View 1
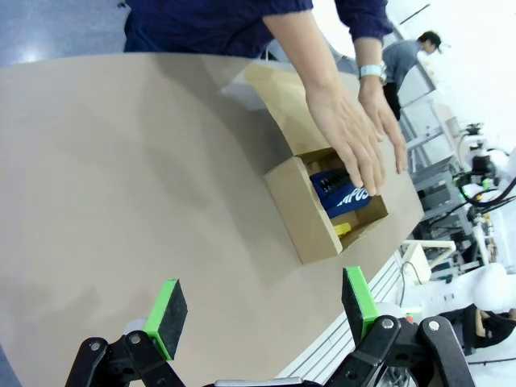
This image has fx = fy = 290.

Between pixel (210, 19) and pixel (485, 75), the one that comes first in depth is pixel (210, 19).
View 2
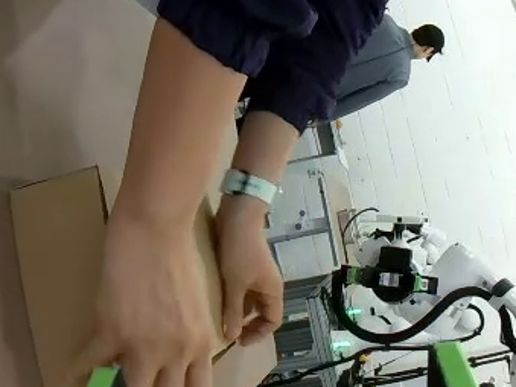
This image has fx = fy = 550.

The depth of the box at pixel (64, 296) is 39 centimeters.
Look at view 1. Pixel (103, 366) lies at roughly 9 centimeters from the camera.
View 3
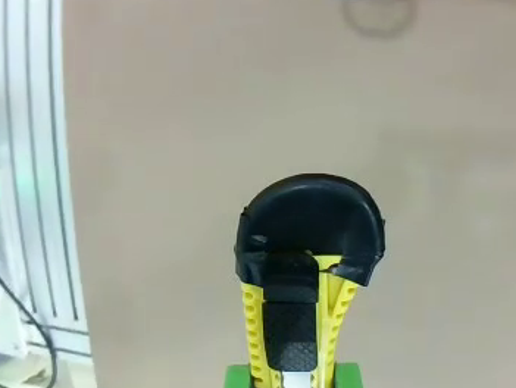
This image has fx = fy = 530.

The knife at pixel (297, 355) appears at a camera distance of 13 centimeters.
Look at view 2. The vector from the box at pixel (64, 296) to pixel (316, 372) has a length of 216 centimeters.
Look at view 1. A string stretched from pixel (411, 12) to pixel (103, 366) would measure 448 centimeters.
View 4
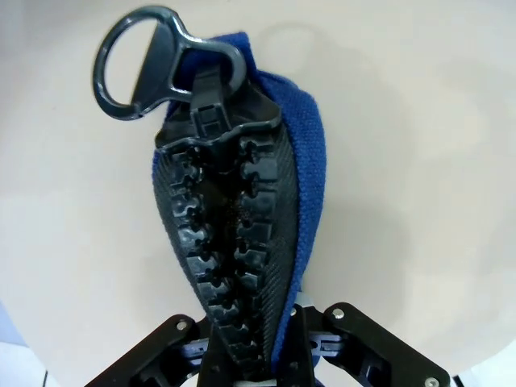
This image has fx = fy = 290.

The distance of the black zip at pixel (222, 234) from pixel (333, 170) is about 12 centimeters.
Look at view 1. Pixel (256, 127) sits 58 centimeters from the camera.
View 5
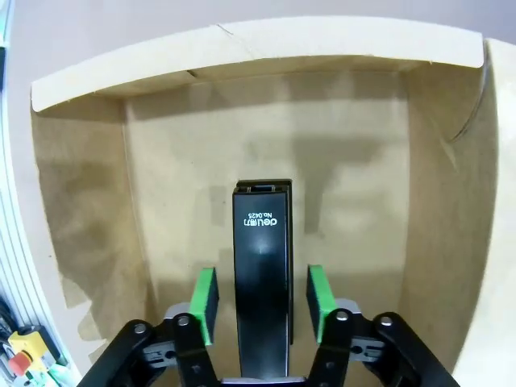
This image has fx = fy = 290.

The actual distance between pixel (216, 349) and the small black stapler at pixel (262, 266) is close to 12 centimeters.
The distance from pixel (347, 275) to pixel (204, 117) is 14 centimeters.
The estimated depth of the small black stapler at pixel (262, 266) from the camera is 13 centimeters.
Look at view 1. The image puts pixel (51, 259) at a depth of 28 centimeters.
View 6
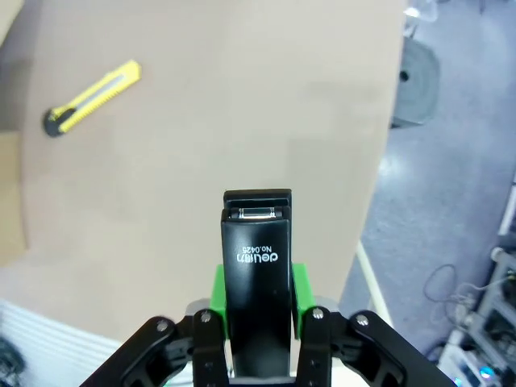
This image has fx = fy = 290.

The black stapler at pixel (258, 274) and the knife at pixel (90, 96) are 30 centimeters apart.
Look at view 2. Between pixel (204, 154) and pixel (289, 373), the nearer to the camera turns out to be pixel (204, 154).
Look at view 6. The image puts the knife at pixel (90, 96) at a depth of 28 centimeters.
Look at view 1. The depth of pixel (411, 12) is 304 centimeters.
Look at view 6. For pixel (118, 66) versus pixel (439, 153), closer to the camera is pixel (118, 66).
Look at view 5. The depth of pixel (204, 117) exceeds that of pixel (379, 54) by 9 centimeters.
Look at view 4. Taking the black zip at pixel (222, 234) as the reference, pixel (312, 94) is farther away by 8 centimeters.
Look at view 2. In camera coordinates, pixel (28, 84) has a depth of 45 centimeters.
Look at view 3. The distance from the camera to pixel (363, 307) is 33 centimeters.
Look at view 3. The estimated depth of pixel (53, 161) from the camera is 52 centimeters.
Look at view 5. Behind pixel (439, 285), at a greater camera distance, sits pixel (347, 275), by 5 centimeters.
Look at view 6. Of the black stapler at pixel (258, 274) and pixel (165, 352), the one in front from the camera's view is pixel (165, 352).
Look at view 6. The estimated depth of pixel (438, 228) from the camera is 128 centimeters.
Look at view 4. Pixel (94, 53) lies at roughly 15 centimeters from the camera.
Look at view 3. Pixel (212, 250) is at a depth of 35 centimeters.
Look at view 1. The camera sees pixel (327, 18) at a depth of 118 centimeters.
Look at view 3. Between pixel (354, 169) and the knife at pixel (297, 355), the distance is 19 centimeters.
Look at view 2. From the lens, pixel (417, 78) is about 411 centimeters away.
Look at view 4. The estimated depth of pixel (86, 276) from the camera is 20 centimeters.
